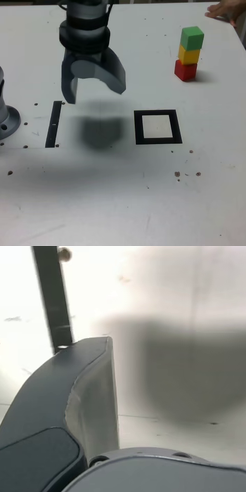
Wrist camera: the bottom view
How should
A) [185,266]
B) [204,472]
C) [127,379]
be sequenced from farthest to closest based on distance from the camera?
[127,379] → [185,266] → [204,472]

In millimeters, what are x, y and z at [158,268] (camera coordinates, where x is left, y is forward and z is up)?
(-23, 181, 66)

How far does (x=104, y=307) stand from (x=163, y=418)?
11.3cm

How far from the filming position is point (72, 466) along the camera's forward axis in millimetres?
64

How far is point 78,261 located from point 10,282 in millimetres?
57

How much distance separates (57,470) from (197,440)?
21.5 centimetres

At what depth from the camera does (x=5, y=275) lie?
19.8cm

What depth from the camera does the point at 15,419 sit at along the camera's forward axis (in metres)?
0.08

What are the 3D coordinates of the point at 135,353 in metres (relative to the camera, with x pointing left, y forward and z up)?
(-0.009, 0.218, 0.012)

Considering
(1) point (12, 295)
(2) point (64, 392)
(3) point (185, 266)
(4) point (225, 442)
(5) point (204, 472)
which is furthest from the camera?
(4) point (225, 442)

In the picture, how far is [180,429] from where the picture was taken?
25.2 cm

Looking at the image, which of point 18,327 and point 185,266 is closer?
point 185,266

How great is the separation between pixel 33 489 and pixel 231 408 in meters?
0.20

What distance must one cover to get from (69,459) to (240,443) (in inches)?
8.84

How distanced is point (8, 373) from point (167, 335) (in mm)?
148

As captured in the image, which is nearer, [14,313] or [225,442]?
[14,313]

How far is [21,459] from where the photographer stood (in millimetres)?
66

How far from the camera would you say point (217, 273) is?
17.7cm

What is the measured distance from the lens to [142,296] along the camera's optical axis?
0.19m

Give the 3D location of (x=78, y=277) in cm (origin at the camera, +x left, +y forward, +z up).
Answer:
(3.1, 19.1, 6.5)

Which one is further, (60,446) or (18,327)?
(18,327)

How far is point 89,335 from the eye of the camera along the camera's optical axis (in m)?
0.21

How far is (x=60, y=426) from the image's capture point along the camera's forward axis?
0.242 feet
